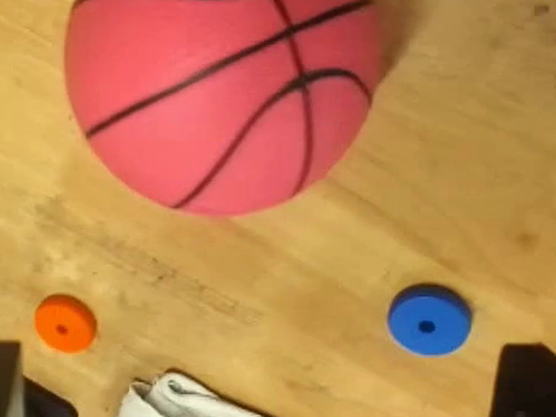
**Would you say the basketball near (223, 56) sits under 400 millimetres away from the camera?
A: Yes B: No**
A

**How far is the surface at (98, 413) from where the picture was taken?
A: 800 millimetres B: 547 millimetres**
B

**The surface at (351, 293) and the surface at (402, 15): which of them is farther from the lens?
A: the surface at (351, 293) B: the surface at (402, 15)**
A

